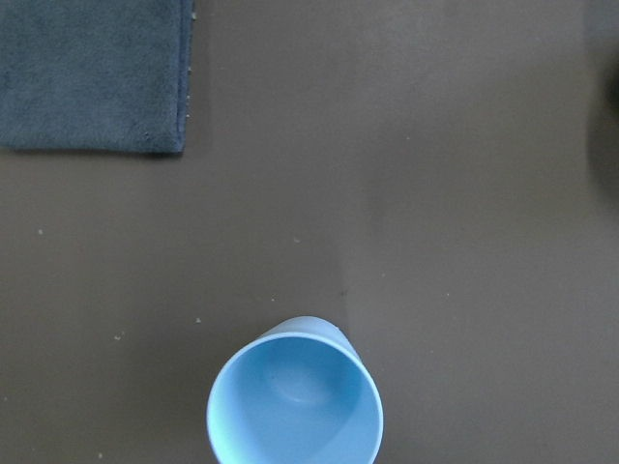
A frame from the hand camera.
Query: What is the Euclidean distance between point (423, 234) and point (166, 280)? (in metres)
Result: 0.162 m
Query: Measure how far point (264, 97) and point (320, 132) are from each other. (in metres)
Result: 0.041 m
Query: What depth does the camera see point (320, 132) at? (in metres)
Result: 0.275 m
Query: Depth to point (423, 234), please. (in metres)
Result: 0.272 m
